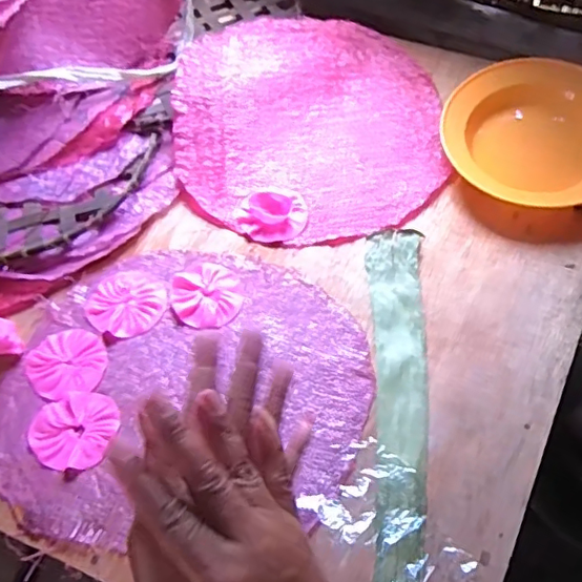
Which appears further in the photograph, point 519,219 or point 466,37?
point 466,37

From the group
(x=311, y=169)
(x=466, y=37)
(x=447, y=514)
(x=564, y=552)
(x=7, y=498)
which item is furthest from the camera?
(x=466, y=37)

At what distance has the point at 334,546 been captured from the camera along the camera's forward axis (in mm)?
489

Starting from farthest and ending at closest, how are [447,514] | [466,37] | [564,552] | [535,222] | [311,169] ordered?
1. [466,37]
2. [564,552]
3. [311,169]
4. [535,222]
5. [447,514]

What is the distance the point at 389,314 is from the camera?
0.616 metres

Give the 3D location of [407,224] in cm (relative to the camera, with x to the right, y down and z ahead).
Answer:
(13.5, -7.2, 67.7)

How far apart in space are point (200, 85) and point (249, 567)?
626mm

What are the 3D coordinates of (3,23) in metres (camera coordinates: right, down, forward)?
(-0.295, -0.274, 0.703)

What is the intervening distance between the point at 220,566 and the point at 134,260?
48.0 cm

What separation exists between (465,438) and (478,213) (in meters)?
0.274

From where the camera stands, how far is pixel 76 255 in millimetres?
683

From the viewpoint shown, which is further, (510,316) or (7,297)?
(7,297)

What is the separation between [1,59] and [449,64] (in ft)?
1.758

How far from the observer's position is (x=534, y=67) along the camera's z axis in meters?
0.705

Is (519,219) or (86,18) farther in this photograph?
(86,18)

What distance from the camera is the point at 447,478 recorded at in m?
0.512

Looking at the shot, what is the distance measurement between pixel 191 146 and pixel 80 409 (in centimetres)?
33.0

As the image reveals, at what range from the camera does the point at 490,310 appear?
60.2 centimetres

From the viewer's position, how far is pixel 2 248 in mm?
684

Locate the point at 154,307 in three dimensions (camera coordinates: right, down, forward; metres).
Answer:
(-0.139, 0.022, 0.651)

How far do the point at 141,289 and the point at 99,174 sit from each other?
15.7 cm

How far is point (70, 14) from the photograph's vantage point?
2.543 ft

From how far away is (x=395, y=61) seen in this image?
80.9 cm
